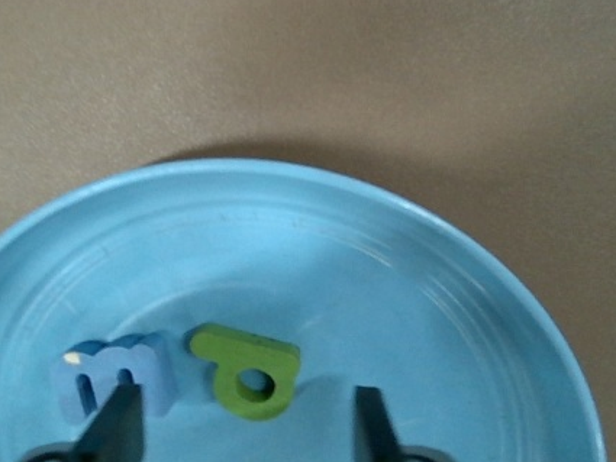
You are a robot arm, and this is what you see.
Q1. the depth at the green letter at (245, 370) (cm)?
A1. 16.9 cm

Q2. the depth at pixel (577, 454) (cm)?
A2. 15.5 cm

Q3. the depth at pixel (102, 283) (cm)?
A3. 16.5 cm

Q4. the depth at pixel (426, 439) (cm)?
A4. 17.6 cm

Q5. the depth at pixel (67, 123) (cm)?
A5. 16.0 cm

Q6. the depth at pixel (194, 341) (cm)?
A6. 16.1 cm

